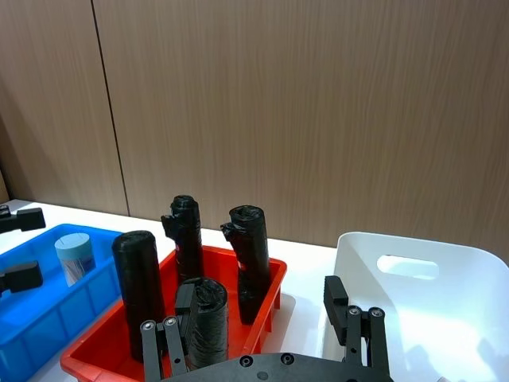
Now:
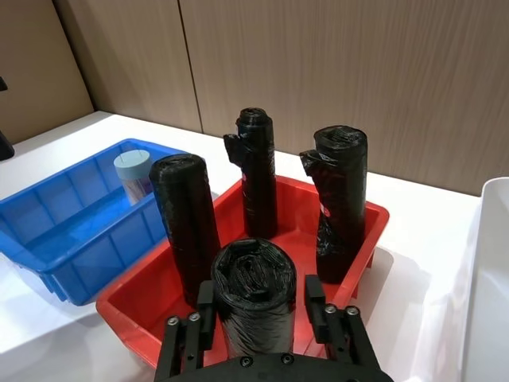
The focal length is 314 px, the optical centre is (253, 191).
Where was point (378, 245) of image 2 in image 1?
[283, 291]
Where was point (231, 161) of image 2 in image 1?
[167, 235]
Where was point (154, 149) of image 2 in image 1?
[91, 231]
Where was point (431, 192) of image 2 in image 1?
[318, 250]
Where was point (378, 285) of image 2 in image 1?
[286, 321]
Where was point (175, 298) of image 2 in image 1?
[122, 356]
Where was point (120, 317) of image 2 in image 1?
[86, 366]
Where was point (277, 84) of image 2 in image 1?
[196, 175]
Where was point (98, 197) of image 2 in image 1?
hidden
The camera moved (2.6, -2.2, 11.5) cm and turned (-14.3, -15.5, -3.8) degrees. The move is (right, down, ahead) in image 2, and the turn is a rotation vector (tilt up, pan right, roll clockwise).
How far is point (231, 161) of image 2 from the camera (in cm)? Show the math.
In image 1: (167, 235)
Lens distortion: small
Without the rotation = (167, 235) rotated by (14.3, 15.5, 3.8) degrees = (254, 153)
Disparity in x = 254 − 231 = 23 px
Pixels from centre = 254 − 253 = 1 px
Depth = (focal length × move right − pixels from centre × move ahead) ÷ disparity = (314 × 2.6 − 1 × 11.5) ÷ 23 = (816.4 − 11.5) ÷ 23 = 804.9 ÷ 23 = 35.0 cm
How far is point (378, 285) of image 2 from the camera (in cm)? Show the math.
In image 1: (286, 321)
Lens distortion: small
Without the rotation = (286, 321) rotated by (14.3, 15.5, 3.8) degrees = (365, 246)
Disparity in y = 246 − 285 = -39 px
Pixels from centre = 246 − 191 = 55 px
Depth = (focal length × move down − pixels from centre × move ahead) ÷ disparity = (314 × (-2.2) − 55 × 11.5) ÷ (-39) = (-690.8 − 632.5) ÷ (-39) = -1323.3 ÷ (-39) = 33.9 cm
